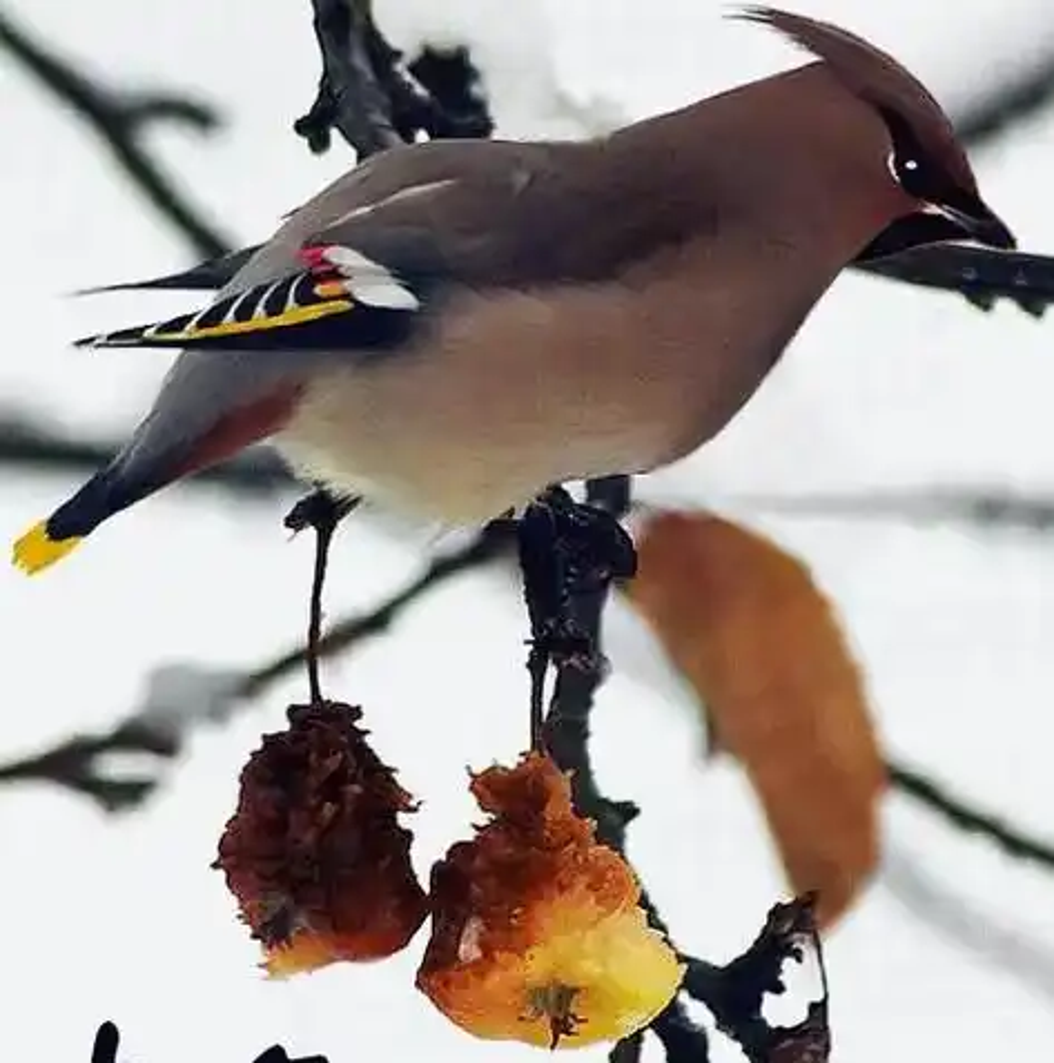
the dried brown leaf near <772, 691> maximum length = 7.0cm.
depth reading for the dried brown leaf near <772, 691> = 54.4cm.
